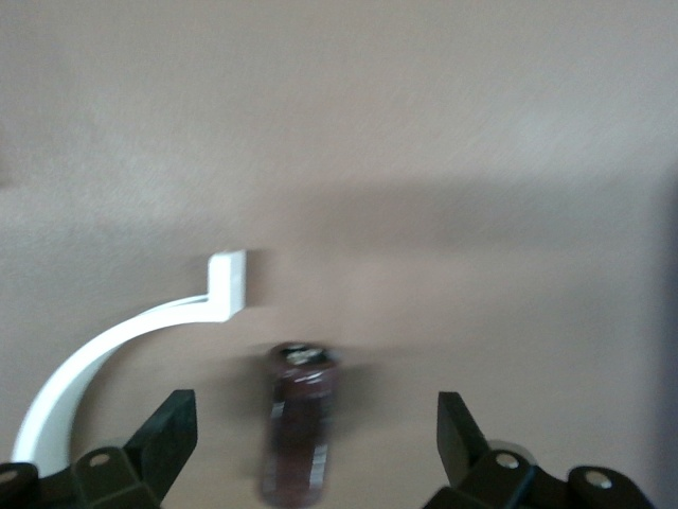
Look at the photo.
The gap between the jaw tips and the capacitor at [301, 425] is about 0.8 cm.
